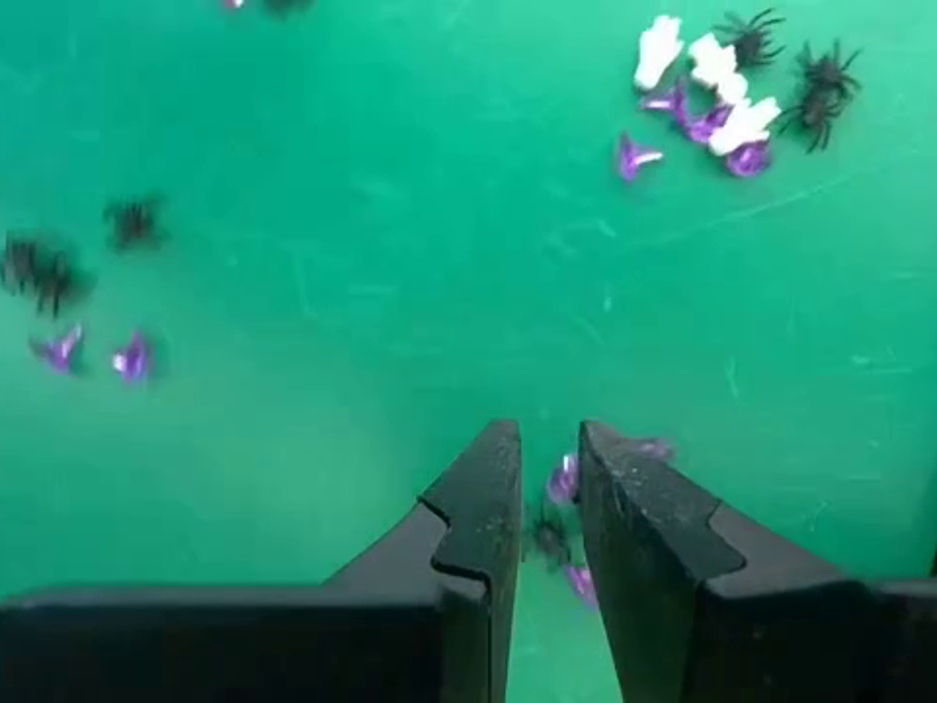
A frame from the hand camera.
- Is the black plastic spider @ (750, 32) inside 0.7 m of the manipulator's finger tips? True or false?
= True
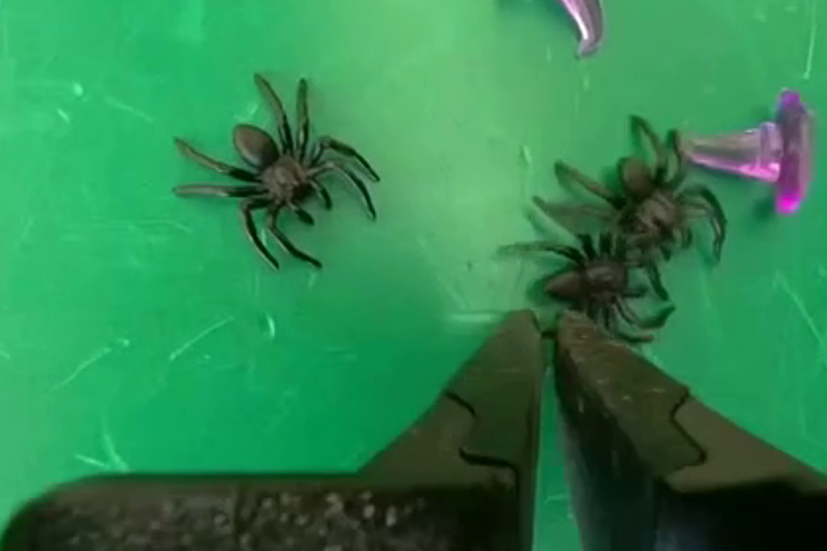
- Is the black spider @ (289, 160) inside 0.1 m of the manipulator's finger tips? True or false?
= True
